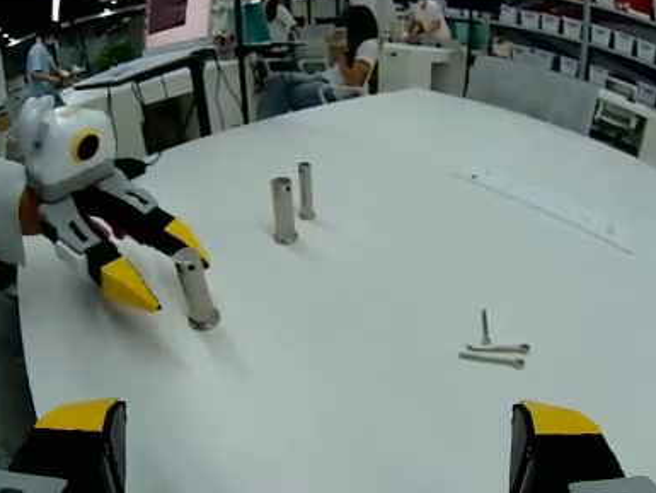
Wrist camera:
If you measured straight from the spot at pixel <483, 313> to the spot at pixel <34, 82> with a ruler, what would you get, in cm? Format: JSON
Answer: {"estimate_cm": 361}
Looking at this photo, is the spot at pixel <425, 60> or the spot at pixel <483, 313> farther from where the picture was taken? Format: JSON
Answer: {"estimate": "spot at pixel <425, 60>"}
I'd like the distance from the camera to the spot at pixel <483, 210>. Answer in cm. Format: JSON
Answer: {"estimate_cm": 42}
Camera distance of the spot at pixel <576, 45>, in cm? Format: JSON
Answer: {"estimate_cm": 335}
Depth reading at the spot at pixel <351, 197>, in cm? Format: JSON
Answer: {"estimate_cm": 45}
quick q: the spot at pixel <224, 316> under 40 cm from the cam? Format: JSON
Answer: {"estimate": true}
